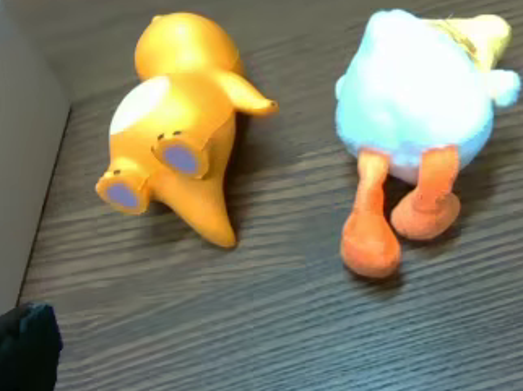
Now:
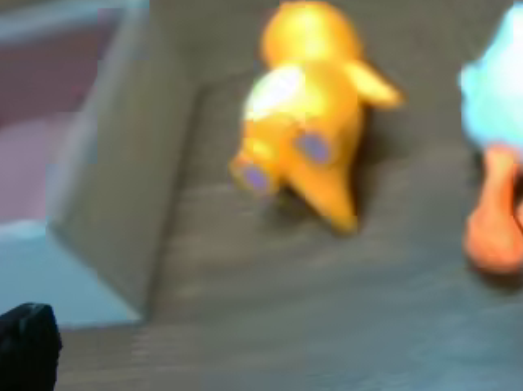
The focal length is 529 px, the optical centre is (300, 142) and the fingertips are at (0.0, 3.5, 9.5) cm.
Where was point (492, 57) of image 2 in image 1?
[358, 64]
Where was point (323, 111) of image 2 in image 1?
[192, 123]
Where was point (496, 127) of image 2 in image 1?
[365, 132]
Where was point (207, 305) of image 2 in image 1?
[79, 337]
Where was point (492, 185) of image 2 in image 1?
[365, 190]
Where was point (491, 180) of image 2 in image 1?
[363, 185]
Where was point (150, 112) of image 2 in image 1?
[7, 132]
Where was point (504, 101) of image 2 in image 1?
[371, 106]
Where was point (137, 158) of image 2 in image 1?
out of view
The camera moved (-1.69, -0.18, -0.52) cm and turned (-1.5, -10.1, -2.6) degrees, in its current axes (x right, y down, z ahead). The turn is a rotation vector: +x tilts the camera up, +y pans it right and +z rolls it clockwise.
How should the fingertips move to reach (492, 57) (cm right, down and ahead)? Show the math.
In image 1: (358, 64)
Lens distortion: small
With the camera's turn undone = (358, 64) rotated by (1.5, 10.1, 2.6) degrees = (460, 52)
Parallax in x = 460 − 492 = -32 px
Pixels from centre = 460 − 300 = 160 px
Depth = (focal length × move right − pixels from centre × move ahead) / parallax = (529 × (-1.69) − 160 × (-0.52)) / (-32) = (-894.01 − (-83.2)) / (-32) = -810.81 / (-32) = 25.3 cm
Right of the camera = (x − centre x) × depth / focal length = (492 − 300) × 25.3 / 529 = 9.2 cm
Down from the camera = (y − centre y) × depth / focal length = (57 − 142) × 25.3 / 529 = -4.1 cm
From the fingertips = (right, down, depth) − fingertips = (9.2, -4.1, 25.3) − (0.0, 3.5, 9.5) = (9.2, -7.6, 15.8) cm
Between the fingers? no
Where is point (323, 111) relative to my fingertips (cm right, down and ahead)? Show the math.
In image 1: (192, 123)
Lens distortion: small
With the camera's turn undone = (192, 123) rotated by (1.5, 10.1, 2.6) degrees = (288, 107)
Parallax in x = 288 − 323 = -35 px
Pixels from centre = 288 − 300 = -12 px
Depth = (focal length × move right − pixels from centre × move ahead) / parallax = (529 × (-1.69) − (-12) × (-0.52)) / (-35) = (-894.01 − 6.24) / (-35) = -900.25 / (-35) = 25.7 cm
Right of the camera = (x − centre x) × depth / focal length = (323 − 300) × 25.7 / 529 = 1.1 cm
Down from the camera = (y − centre y) × depth / focal length = (111 − 142) × 25.7 / 529 = -1.5 cm
From the fingertips = (right, down, depth) − fingertips = (1.1, -1.5, 25.7) − (0.0, 3.5, 9.5) = (1.1, -5.0, 16.2) cm
Between the fingers? no
